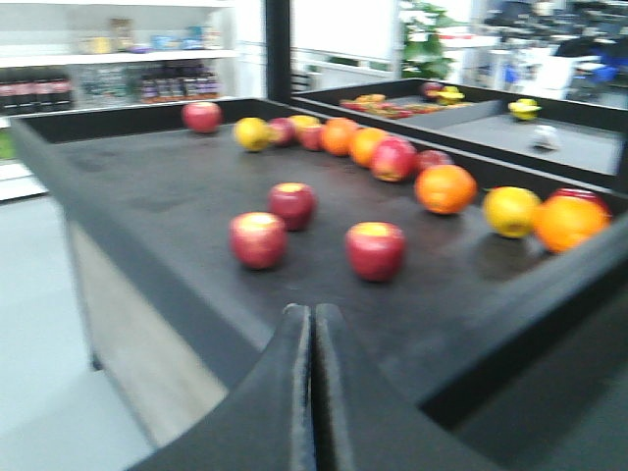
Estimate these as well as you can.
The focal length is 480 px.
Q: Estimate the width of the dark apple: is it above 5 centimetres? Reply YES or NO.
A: YES.
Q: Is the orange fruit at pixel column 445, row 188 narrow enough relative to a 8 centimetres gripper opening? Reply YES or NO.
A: NO.
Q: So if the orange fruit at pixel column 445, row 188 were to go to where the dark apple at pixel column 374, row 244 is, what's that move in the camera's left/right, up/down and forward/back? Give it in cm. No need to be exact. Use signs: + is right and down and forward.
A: -16, 9, -22
